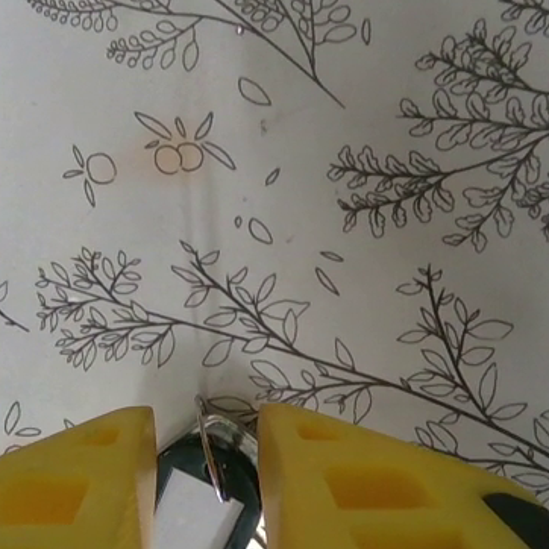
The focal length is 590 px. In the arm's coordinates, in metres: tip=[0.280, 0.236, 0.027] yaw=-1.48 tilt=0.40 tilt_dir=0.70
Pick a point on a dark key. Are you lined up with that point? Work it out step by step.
Dark key: pixel (203, 490)
Where the gripper would land: (226, 394)
Gap right in the image: about -0.005 m
Gap up in the image: about -0.021 m
Image right, in the arm's axes = (cos(yaw), sin(yaw)) = (cos(-1.48), sin(-1.48)) = (0.091, -0.996)
Image up, in the arm's axes = (-sin(yaw), cos(yaw)) = (0.996, 0.091)
Move = gap right * image right + gap up * image up = -0.005 * (0.091, -0.996) + (-0.021) * (0.996, 0.091) = (-0.021, 0.003) m
Target = tip + move = (0.280, 0.236) + (-0.021, 0.003) = (0.259, 0.239) m
Distance to move = sqrt((-0.021)^2 + 0.003^2) = 0.021 m
Lined up (within 0.02 m)? 0.021 >= 0.02, so no
